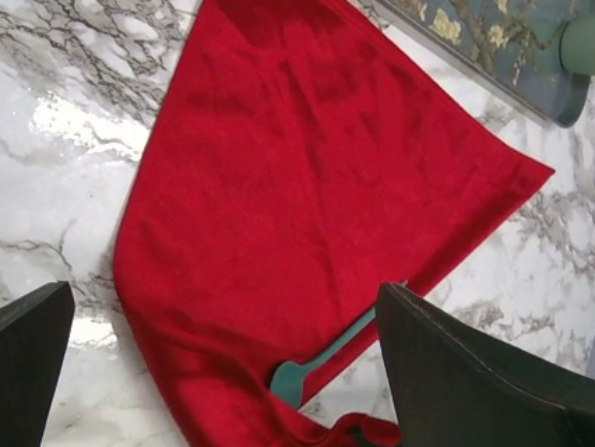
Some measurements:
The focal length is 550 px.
[request] To grab the teal utensil @ [289, 377], do I steer left or right?
[reply] Right
[request] Identify whether the plain bright red cloth napkin @ [312, 172] is left or right of the gripper in the image.
[reply] Right
[request] How far ahead, along the approach direction, is the plain bright red cloth napkin @ [312, 172] from the gripper fingers in centimetres?
[reply] 19.7 cm
[request] how far in front of the tool tip is the teal utensil @ [289, 377], along the approach
Give it in centimetres.
[reply] 8.8 cm
